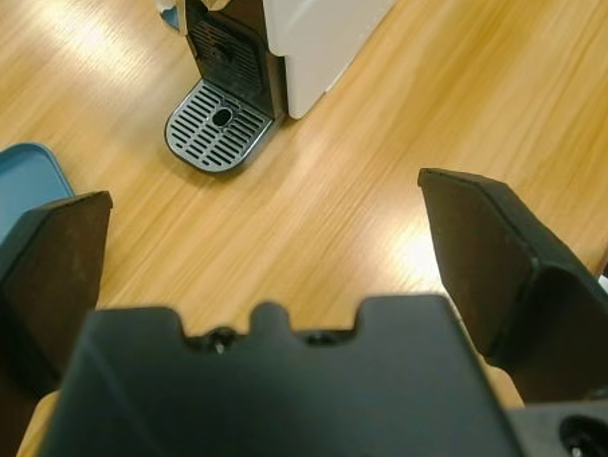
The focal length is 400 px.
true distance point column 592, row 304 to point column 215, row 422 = 65 millimetres
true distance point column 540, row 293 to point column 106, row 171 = 373 millimetres
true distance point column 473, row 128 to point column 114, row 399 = 387 millimetres
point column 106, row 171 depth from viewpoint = 363 millimetres
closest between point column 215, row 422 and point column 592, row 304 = point column 215, row 422
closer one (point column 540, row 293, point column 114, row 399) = point column 114, row 399
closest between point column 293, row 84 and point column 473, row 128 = point column 293, row 84
